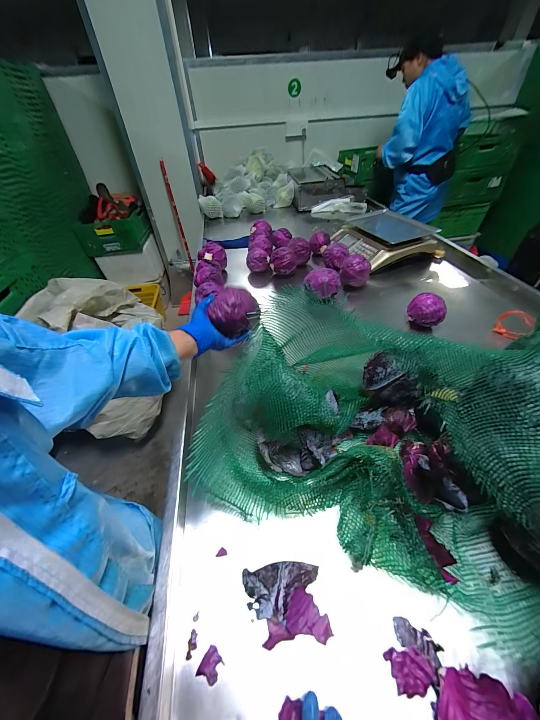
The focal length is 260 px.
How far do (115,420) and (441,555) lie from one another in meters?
1.280

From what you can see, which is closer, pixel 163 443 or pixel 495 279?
pixel 495 279

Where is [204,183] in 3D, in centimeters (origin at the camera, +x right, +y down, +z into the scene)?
(-51.4, -139.3, 209.2)

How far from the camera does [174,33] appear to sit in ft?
4.485

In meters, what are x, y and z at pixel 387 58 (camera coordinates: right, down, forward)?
(0.804, -2.069, 1.816)

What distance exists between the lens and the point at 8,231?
1.254 meters

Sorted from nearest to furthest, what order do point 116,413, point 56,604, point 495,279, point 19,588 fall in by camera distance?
point 19,588 < point 56,604 < point 495,279 < point 116,413

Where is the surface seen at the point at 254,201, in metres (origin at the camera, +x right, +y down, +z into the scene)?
(-0.098, -1.034, 1.727)

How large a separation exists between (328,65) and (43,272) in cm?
241.9

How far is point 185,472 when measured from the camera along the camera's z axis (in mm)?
457

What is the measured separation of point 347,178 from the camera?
223.5 centimetres

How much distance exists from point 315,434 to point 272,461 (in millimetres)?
93

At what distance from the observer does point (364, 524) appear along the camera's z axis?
1.307ft

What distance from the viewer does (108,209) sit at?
1.804 metres

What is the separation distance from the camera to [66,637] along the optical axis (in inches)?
7.78

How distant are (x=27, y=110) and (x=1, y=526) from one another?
7.981 feet

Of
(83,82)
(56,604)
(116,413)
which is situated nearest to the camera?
(56,604)

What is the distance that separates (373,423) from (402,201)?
6.993 feet

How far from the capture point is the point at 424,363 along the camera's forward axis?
48.4 cm

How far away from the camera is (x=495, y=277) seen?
1.001m

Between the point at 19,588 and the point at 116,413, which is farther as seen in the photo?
the point at 116,413

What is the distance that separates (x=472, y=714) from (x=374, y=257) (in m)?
1.108

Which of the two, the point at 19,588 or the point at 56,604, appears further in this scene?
the point at 56,604
